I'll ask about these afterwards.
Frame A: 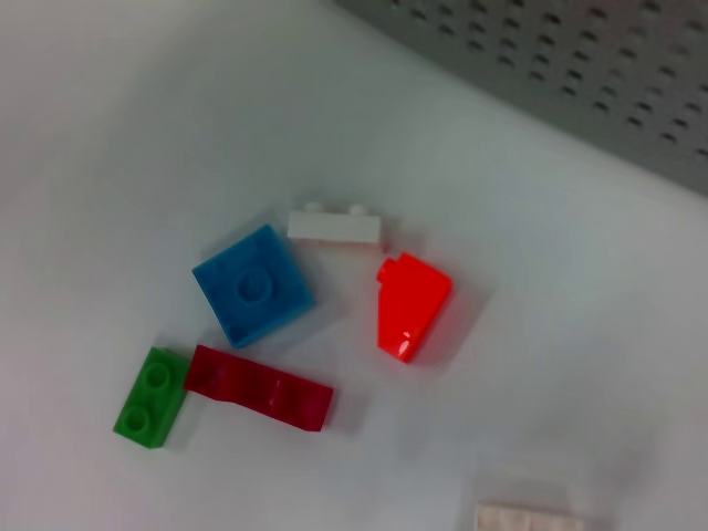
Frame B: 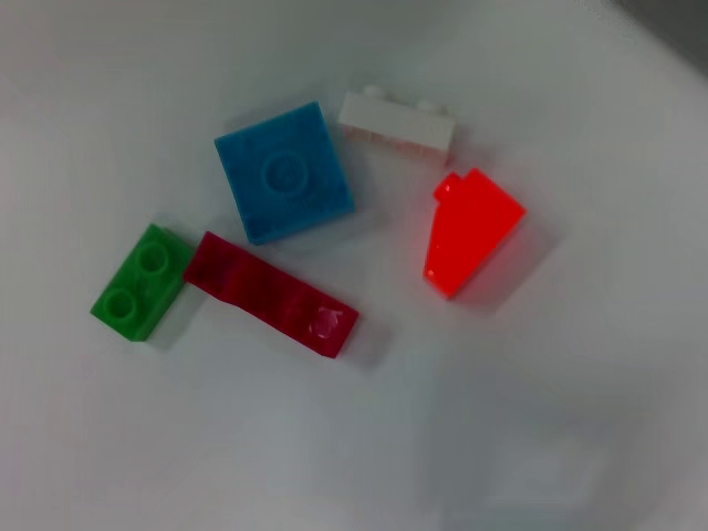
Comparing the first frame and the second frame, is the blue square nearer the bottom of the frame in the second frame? no
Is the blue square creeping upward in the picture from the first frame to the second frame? yes
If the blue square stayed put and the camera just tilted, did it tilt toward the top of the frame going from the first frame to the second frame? no
